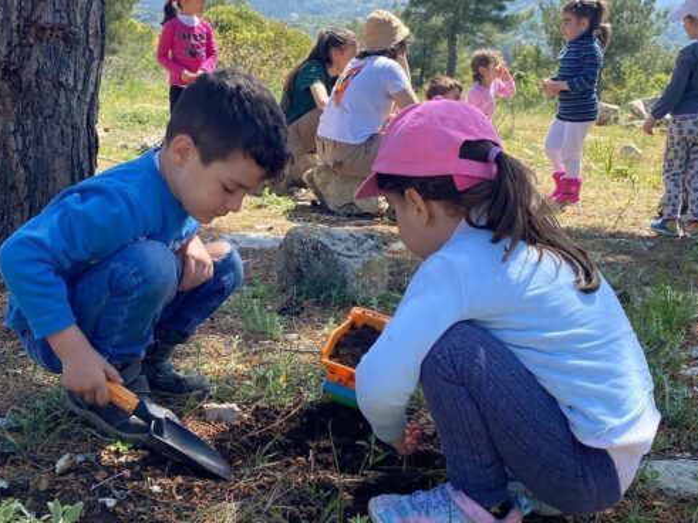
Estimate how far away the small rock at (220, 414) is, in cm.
243.2
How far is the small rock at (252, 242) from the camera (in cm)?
470.3
